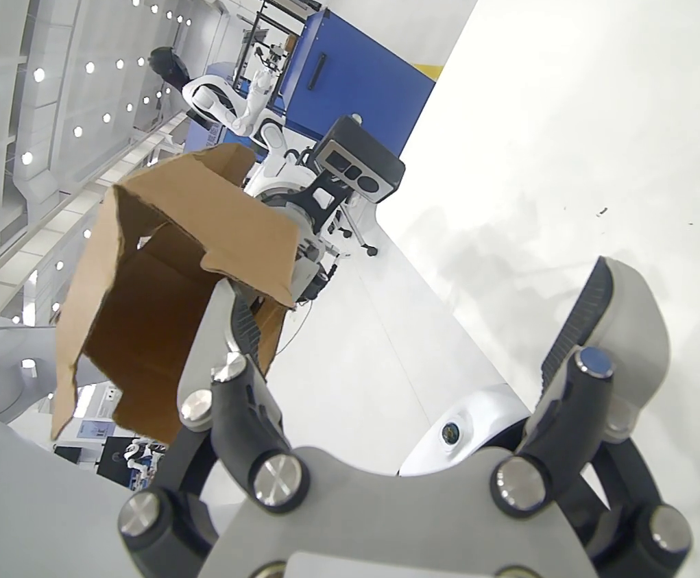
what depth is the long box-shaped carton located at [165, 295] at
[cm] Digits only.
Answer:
19.8
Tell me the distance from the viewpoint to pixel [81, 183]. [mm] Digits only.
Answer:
5686
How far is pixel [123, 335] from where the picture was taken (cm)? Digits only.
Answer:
17.8
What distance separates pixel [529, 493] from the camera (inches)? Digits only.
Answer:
2.1
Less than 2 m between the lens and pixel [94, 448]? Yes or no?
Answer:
no
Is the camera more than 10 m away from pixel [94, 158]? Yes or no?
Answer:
no
